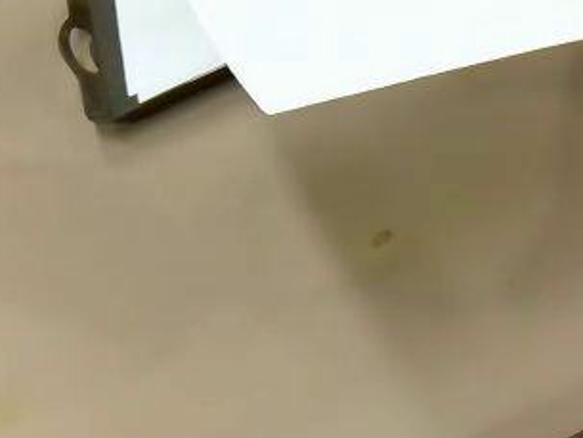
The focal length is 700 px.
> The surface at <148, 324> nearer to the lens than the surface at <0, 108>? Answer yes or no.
Yes
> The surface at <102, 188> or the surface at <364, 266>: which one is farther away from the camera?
The surface at <102, 188>
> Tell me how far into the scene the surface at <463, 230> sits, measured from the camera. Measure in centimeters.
42.6 cm
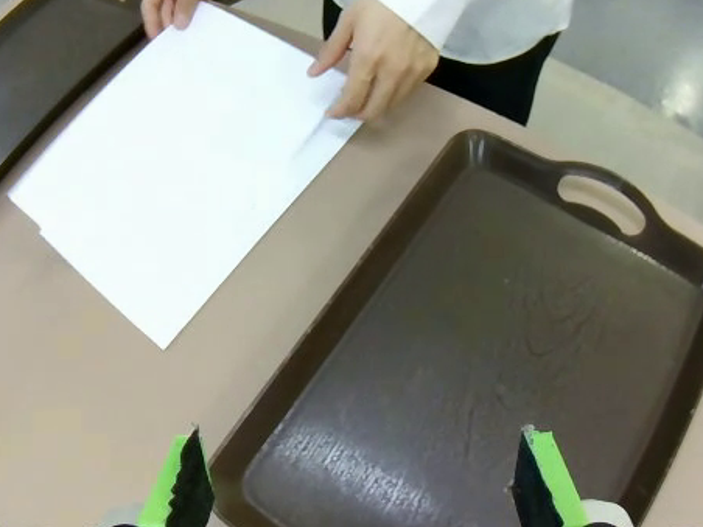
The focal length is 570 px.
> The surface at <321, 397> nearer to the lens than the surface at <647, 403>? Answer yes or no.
No
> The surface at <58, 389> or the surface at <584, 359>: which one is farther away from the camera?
The surface at <58, 389>
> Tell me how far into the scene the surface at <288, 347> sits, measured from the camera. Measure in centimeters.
45.6 cm
